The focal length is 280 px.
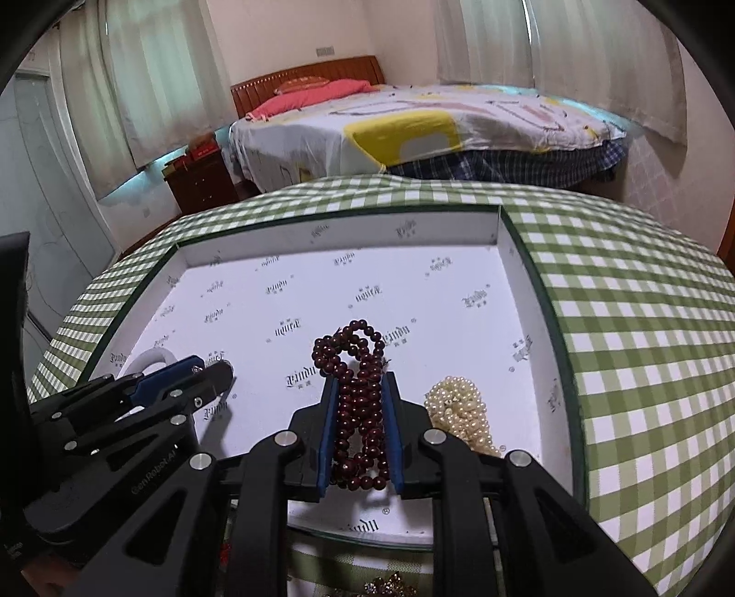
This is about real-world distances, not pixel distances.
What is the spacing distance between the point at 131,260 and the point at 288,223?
379mm

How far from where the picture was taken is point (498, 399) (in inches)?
4.79

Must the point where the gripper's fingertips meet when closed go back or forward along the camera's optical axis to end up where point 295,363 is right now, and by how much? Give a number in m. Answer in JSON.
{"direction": "forward", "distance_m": 0.032}

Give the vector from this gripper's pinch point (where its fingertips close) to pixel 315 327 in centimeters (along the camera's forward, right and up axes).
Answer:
(4.9, -2.8, 2.9)

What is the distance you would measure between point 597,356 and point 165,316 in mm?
344

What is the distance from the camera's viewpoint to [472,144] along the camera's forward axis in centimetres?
42.6

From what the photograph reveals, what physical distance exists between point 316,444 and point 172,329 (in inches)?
8.03

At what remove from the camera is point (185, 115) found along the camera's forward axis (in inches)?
56.14

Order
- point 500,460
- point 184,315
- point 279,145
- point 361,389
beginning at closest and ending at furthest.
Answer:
point 500,460, point 361,389, point 184,315, point 279,145

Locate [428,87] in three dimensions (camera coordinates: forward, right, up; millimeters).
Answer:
(1306, 448, 1441)

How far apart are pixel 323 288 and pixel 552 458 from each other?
17.7 centimetres

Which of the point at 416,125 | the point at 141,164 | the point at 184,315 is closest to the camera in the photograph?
the point at 184,315

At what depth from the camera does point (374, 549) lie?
0.09 metres

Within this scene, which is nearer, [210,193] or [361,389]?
[361,389]

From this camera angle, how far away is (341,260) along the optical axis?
0.727 feet

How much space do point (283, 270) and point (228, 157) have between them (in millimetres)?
2192

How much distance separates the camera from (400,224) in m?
0.21

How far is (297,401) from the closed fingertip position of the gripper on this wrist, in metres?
0.04

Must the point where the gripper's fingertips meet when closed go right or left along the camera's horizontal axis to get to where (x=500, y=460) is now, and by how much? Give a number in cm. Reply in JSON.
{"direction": "right", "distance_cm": 4.0}

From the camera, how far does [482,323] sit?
0.508 feet

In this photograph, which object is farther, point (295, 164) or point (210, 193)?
point (210, 193)

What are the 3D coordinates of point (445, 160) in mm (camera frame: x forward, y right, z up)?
(433, 157, 277)

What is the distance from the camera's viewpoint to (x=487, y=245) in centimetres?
20.2

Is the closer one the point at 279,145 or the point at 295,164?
the point at 295,164

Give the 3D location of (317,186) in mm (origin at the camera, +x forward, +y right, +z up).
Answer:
(376, -59, 187)

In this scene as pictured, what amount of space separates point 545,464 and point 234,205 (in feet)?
1.49

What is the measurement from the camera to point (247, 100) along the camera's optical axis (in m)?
1.61
